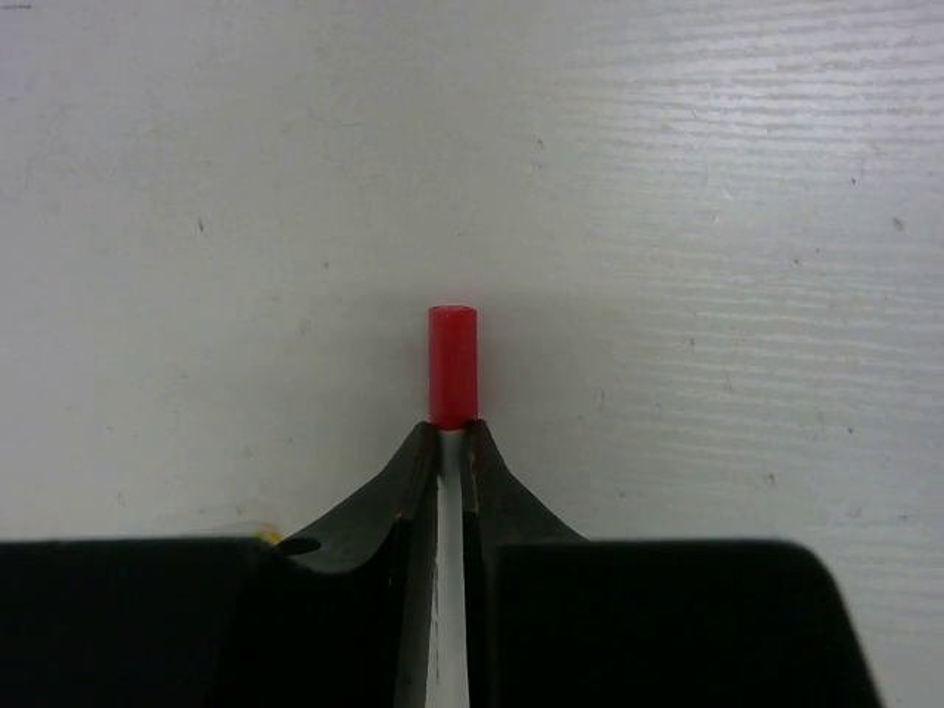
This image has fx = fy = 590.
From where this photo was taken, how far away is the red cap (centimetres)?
14.3 cm
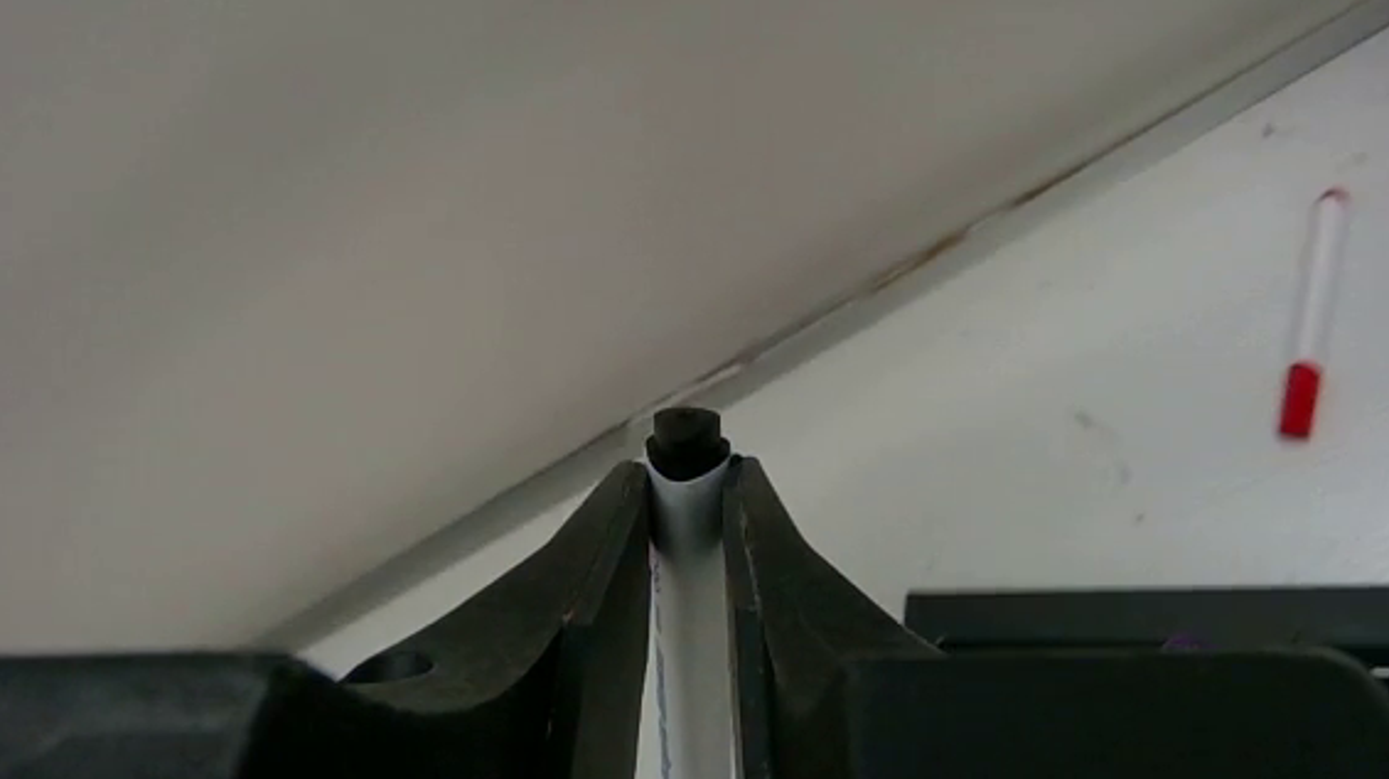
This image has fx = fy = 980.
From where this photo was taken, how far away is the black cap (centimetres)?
14.5 cm
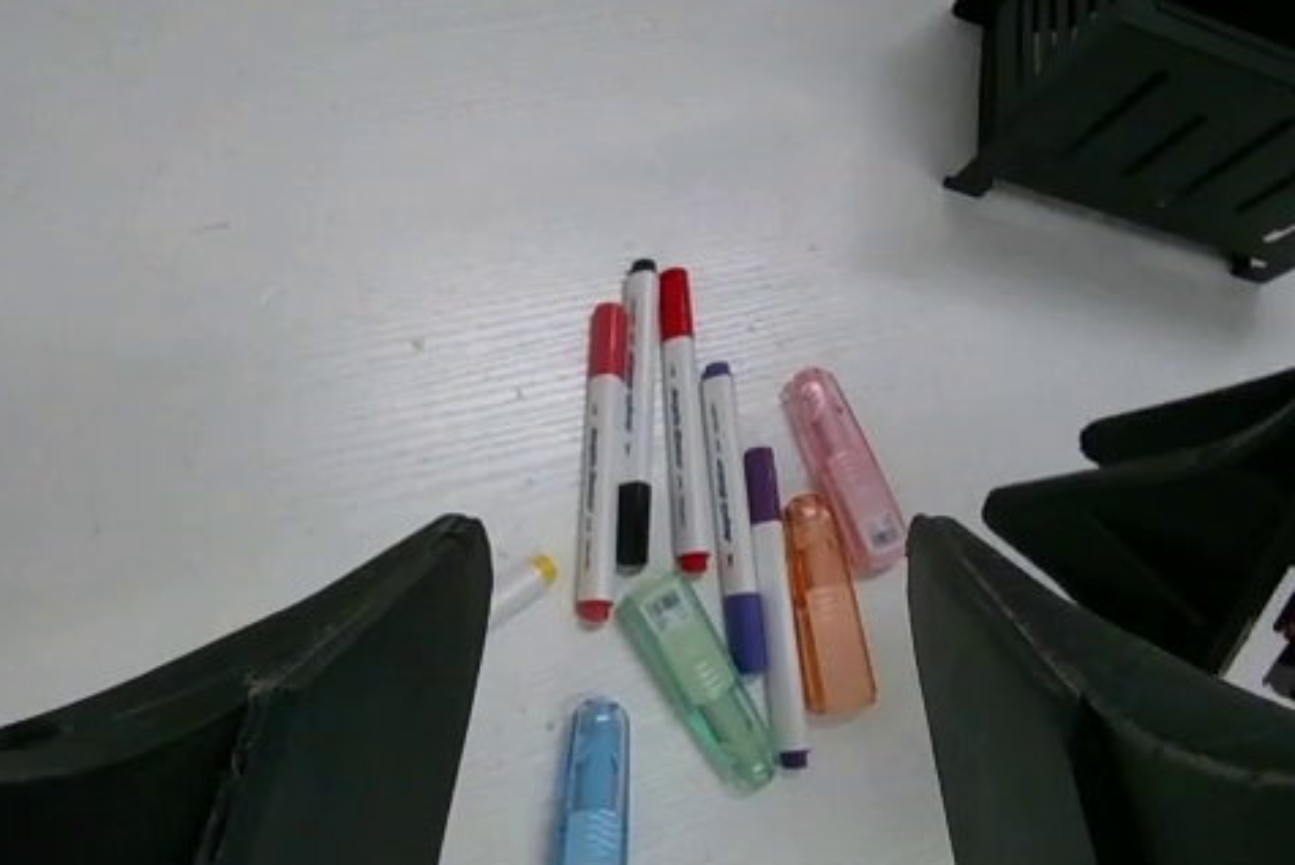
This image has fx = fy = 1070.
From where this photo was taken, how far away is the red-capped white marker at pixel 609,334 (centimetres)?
41.1 cm
